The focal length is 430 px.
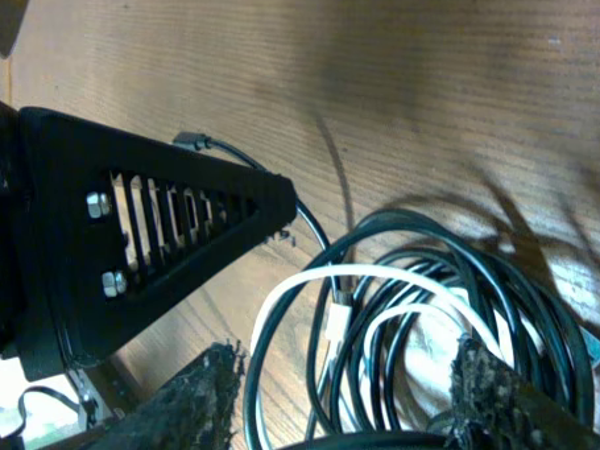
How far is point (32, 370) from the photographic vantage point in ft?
0.359

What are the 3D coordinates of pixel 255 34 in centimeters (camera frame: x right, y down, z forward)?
(-2.7, -11.5, 26.1)

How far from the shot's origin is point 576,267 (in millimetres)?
140

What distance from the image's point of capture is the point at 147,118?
0.373m

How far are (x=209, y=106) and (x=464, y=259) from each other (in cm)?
21.8

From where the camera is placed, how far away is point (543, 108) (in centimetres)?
14.5

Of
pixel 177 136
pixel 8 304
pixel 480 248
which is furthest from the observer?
pixel 177 136

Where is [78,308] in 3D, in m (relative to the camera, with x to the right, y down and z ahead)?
(-0.055, 0.021, 0.110)

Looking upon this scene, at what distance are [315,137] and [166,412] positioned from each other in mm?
180

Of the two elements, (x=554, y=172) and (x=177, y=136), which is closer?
(x=554, y=172)

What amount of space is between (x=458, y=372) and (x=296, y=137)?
176mm

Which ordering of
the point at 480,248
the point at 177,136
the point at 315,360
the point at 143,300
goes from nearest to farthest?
the point at 143,300 < the point at 480,248 < the point at 315,360 < the point at 177,136

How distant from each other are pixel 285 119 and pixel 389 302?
121 mm

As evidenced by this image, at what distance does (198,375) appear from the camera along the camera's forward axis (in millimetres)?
79

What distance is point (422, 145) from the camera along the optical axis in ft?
0.595

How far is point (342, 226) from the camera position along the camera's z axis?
218mm

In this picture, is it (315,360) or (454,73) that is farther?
(315,360)

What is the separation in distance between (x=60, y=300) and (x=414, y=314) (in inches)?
5.34

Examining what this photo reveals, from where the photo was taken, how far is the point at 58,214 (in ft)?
0.351

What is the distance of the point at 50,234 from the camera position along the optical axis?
4.18 inches

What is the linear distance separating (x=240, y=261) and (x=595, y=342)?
20.4 cm

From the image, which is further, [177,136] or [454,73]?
[177,136]

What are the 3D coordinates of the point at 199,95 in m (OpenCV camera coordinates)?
(-0.070, -0.092, 0.310)
